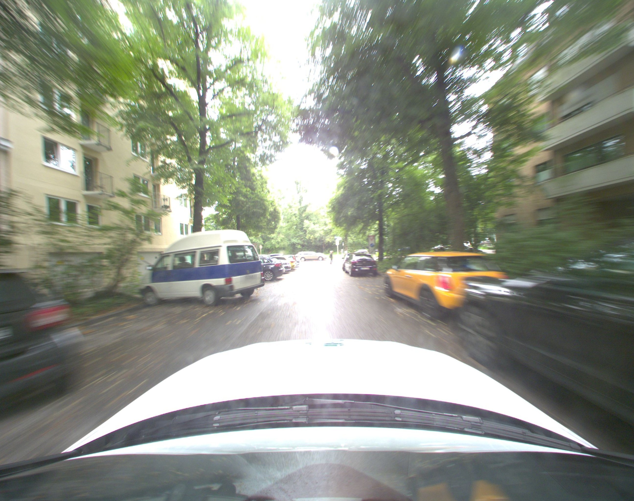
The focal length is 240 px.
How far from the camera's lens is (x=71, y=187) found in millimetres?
12658

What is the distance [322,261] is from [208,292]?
87.1 ft

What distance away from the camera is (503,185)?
15147 mm

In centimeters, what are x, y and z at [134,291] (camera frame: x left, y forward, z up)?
(675, 858, -153)

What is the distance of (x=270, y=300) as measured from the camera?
7.56 metres

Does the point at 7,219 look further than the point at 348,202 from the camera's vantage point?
No

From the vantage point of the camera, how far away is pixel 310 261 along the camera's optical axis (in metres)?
35.7

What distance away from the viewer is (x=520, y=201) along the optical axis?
49.5 ft

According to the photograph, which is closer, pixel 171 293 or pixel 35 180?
pixel 171 293

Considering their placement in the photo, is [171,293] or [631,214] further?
[631,214]

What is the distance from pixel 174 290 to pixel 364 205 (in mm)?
16198

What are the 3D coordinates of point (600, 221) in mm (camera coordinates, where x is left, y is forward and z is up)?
(-6342, 5386, 615)

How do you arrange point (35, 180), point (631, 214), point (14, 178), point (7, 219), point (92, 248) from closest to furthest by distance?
point (7, 219), point (92, 248), point (14, 178), point (35, 180), point (631, 214)

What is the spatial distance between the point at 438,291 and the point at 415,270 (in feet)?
3.67

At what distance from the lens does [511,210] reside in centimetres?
1699

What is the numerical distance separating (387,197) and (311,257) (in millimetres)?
19007

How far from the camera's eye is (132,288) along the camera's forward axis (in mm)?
9057

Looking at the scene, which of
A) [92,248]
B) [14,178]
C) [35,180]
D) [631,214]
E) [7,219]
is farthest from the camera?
[631,214]

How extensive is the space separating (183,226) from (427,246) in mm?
22235

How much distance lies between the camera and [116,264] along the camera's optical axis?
26.7ft

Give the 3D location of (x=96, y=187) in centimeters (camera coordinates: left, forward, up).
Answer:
(1330, 1405, 359)

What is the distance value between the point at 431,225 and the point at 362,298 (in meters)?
9.94

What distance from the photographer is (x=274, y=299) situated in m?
7.72
